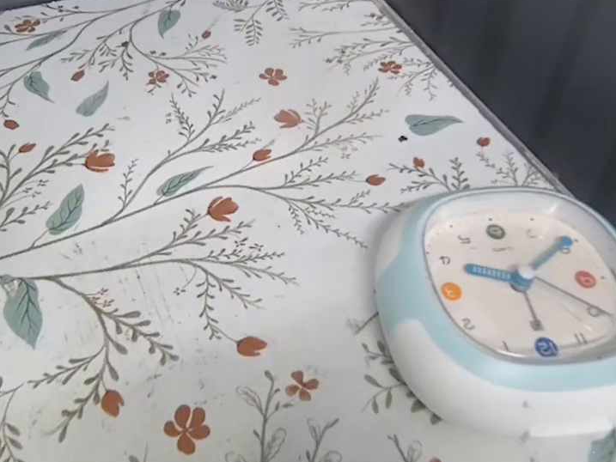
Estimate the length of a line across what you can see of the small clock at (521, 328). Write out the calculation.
True size: about 9.6 cm
Edge pixels: (518, 189), (525, 436)
Apparent size = sqrt((525 - 518)^2 + (436 - 189)^2) = 247 px
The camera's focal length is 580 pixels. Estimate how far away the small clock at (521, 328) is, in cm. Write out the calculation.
Distance from the camera = focal length * true size / apparent size = 580 * 9.6 / 247 = 22.5 cm
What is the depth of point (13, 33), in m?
0.384
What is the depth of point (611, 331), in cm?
21.0
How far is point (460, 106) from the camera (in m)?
0.340
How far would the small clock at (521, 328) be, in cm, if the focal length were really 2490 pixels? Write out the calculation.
Distance from the camera = focal length * true size / apparent size = 2490 * 9.6 / 247 = 96.8 cm
